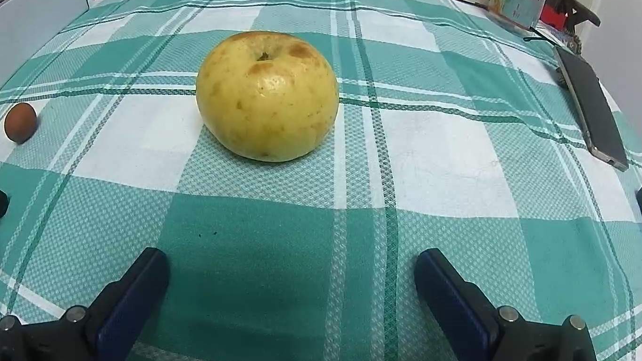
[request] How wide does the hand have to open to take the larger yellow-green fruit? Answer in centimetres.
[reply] 6.4 cm
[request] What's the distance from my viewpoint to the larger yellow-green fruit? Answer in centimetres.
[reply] 11.1 cm
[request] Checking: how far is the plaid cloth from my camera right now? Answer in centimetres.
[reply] 9.2 cm
